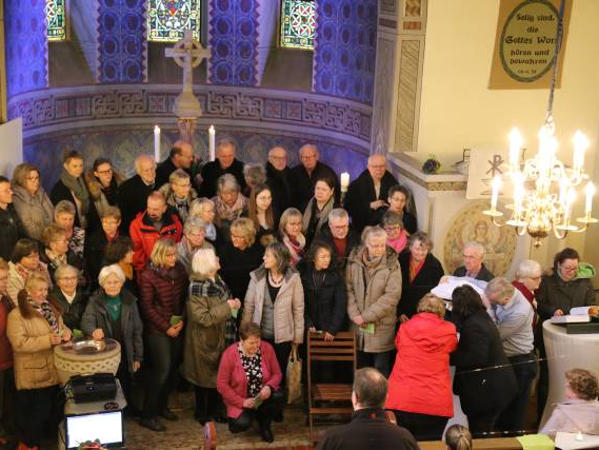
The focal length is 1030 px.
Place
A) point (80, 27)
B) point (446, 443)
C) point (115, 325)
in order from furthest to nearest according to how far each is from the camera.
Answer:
point (80, 27) → point (115, 325) → point (446, 443)

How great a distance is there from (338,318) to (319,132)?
5655mm

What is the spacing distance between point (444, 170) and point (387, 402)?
10.4ft

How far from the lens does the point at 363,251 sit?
309 inches

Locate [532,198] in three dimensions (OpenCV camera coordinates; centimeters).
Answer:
(135, -15, 597)

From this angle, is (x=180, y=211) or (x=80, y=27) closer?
(x=180, y=211)

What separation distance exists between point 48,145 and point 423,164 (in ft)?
17.1

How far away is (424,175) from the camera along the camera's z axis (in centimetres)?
905

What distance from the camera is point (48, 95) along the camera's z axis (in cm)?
1229

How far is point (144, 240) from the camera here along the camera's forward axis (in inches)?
314

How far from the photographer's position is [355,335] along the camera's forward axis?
26.1 ft

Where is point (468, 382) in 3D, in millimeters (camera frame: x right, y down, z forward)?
(1178, 1090, 7147)

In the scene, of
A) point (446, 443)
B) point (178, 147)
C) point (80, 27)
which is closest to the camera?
point (446, 443)

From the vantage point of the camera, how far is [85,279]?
7737 mm

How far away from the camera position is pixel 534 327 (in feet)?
26.8

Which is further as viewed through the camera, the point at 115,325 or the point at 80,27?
the point at 80,27

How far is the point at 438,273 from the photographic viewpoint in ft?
26.6

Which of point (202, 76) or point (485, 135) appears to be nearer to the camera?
point (485, 135)

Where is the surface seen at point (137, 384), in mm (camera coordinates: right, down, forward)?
(-1236, 1212, 7842)

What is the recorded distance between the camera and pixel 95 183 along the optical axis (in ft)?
28.5

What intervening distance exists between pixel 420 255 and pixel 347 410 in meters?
1.34

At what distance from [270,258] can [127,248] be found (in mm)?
1036

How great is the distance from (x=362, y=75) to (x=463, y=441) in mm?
7784
